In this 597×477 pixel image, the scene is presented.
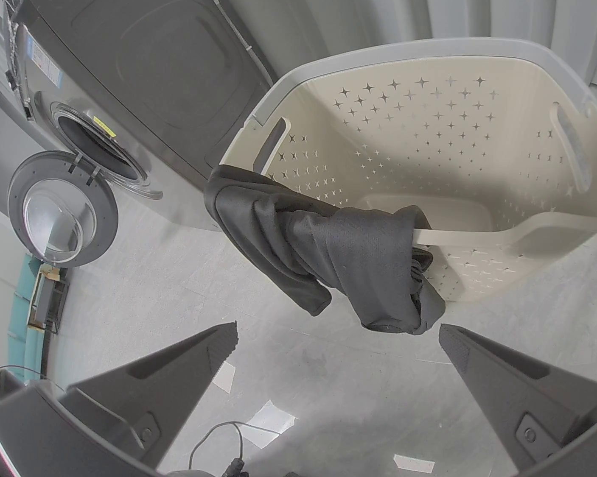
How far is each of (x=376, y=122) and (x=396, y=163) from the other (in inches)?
4.34

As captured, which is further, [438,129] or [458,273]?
[438,129]

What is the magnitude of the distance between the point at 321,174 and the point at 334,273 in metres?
0.25

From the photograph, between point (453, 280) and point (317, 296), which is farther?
point (317, 296)

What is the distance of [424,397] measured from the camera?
31.5 cm

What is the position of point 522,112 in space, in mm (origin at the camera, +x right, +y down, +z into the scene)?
(288, -161, 166)

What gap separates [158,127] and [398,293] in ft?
1.52

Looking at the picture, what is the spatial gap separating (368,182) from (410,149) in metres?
0.15

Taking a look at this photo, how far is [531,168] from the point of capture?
0.18m

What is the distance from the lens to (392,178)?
1.495 feet

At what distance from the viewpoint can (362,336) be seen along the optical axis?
42.1cm

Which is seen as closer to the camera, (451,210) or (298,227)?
(298,227)

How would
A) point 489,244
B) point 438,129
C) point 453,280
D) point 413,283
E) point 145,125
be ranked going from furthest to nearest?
point 145,125 > point 438,129 > point 453,280 > point 413,283 > point 489,244

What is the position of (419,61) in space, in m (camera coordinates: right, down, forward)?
(0.151, -0.231, 0.204)

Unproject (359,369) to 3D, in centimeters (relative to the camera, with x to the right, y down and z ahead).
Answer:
(11.2, 26.4, 39.7)

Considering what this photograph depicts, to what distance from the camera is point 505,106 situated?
18.4 cm

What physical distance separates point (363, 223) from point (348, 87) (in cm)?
26.0

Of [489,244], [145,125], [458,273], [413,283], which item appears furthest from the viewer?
[145,125]

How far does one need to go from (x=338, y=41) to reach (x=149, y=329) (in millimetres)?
1247

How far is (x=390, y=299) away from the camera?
19.6cm

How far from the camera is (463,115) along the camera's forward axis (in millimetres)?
238

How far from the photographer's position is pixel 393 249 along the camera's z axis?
0.14m

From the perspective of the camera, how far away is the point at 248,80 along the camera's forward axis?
0.49m
